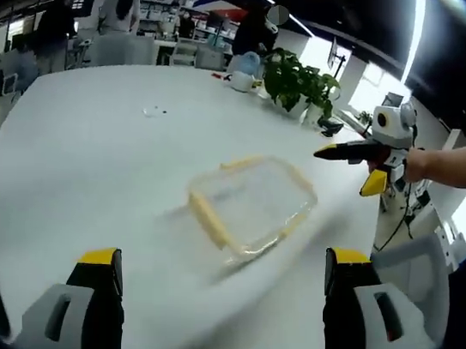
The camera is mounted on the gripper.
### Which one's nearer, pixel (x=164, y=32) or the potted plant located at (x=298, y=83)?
potted plant located at (x=298, y=83)

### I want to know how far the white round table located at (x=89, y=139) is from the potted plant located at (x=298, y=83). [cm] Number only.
70.9

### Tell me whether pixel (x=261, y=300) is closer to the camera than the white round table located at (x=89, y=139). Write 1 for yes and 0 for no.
1

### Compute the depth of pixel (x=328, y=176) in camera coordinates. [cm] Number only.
45.4

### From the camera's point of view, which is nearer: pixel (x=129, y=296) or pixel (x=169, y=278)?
pixel (x=129, y=296)

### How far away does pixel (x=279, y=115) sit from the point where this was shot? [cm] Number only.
70.4

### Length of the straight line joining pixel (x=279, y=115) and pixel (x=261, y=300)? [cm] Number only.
67.4

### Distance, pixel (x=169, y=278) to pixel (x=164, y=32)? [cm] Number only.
406.3

